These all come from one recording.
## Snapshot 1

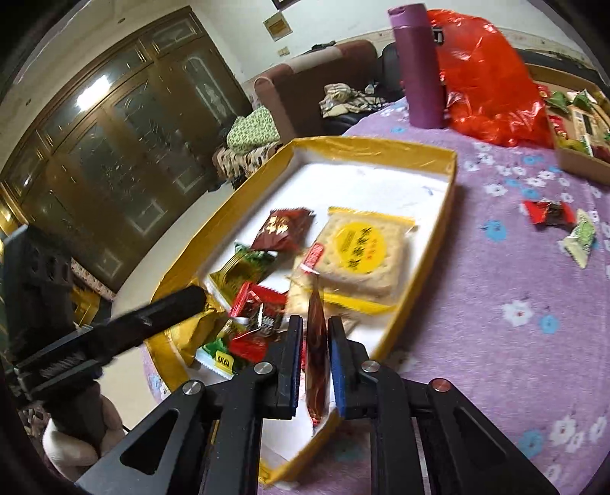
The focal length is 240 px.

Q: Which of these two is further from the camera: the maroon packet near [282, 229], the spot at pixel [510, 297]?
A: The maroon packet near [282, 229].
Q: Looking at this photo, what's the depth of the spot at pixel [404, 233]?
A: 17.7 centimetres.
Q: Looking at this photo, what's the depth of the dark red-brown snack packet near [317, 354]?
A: 10.6 centimetres.
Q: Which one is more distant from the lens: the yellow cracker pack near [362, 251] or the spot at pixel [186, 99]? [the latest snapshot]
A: The spot at pixel [186, 99].
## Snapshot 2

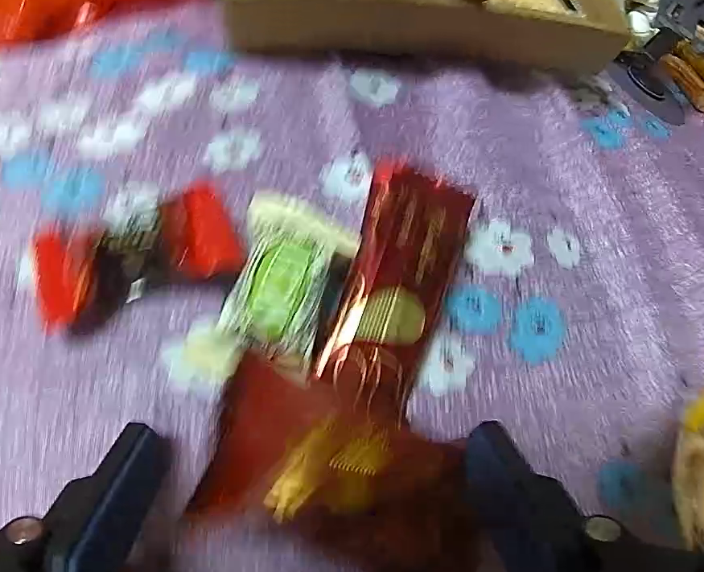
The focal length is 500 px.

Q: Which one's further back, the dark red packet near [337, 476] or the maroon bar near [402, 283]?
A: The maroon bar.
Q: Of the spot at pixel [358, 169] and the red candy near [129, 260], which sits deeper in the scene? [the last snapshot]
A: The spot at pixel [358, 169].
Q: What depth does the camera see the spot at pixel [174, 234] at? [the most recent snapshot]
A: 12.9 centimetres.
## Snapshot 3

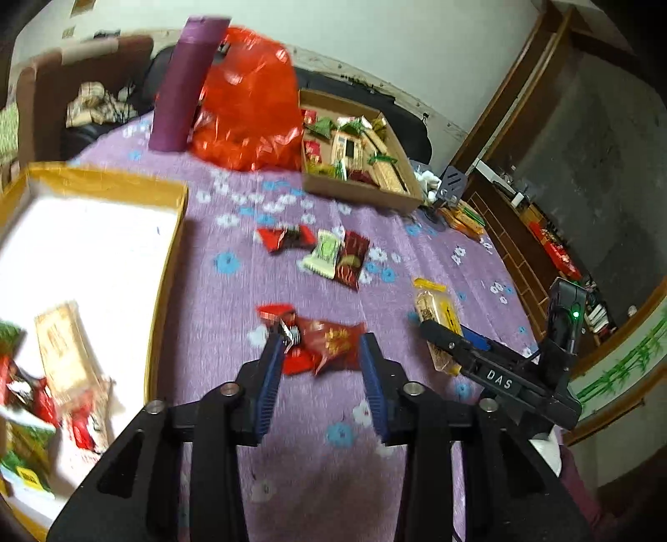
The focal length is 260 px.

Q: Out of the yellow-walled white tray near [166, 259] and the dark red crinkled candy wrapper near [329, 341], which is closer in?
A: The yellow-walled white tray.
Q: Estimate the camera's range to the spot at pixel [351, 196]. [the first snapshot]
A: 25.2 centimetres.
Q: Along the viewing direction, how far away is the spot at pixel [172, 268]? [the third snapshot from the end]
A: 23.2 centimetres.
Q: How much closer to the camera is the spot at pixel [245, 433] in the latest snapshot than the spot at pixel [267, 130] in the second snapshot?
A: 11.7 centimetres.
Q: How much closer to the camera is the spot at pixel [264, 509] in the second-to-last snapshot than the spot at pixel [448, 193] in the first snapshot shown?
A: 5.3 centimetres.
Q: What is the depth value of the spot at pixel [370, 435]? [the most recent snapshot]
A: 17.5 centimetres.
